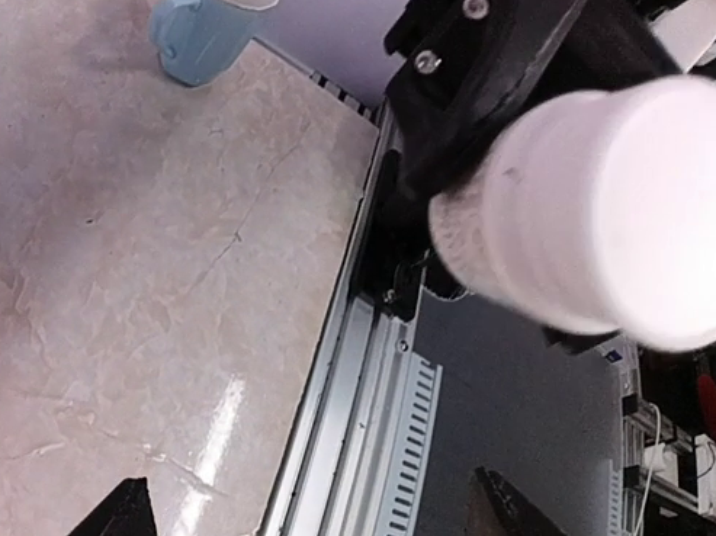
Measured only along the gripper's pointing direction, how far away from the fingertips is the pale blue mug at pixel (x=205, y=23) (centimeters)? 35.9 centimeters in the pointing direction.
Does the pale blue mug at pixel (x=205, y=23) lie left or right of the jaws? It's left for the pale blue mug at pixel (x=205, y=23).
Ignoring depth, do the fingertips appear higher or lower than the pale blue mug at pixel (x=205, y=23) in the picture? The fingertips are lower in the picture.
